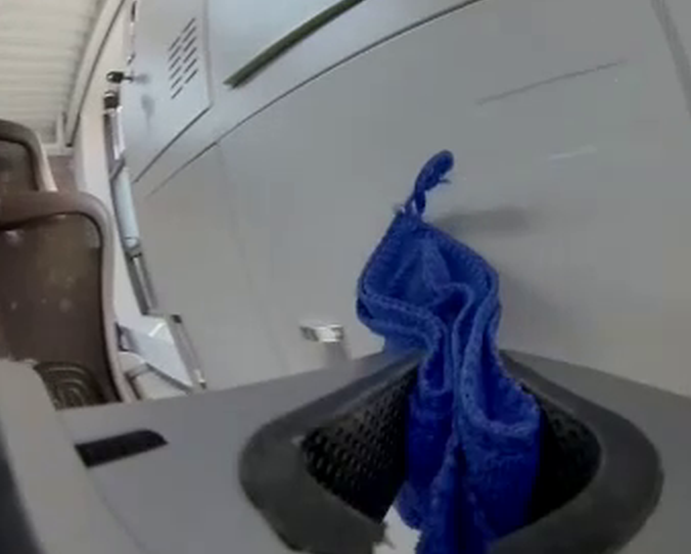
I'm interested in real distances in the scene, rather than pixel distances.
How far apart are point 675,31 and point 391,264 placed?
0.494 feet

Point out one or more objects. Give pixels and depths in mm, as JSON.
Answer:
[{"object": "blue cloth", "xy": [448, 375], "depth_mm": 98}]

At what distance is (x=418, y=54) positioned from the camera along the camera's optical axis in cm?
11.7

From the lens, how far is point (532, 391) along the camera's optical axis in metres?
0.074

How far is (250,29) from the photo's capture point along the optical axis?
0.606ft

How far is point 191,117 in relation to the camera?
0.266 metres

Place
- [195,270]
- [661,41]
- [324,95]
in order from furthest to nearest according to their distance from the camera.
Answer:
[195,270], [324,95], [661,41]

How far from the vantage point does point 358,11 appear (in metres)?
0.129

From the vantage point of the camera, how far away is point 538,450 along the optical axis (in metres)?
0.072

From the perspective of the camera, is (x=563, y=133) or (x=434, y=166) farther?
(x=434, y=166)

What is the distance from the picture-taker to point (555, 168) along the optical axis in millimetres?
96

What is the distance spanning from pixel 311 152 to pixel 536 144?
0.413ft

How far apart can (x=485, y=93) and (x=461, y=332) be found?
98 mm

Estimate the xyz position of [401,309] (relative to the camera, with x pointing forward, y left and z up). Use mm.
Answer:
(115, -20, -12)

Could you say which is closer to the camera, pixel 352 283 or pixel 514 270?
pixel 514 270

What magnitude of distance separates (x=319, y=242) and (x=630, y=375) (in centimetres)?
18.2

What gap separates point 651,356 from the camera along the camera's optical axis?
92 mm

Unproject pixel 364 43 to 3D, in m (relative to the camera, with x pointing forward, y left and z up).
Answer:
(0.133, -0.002, 0.117)
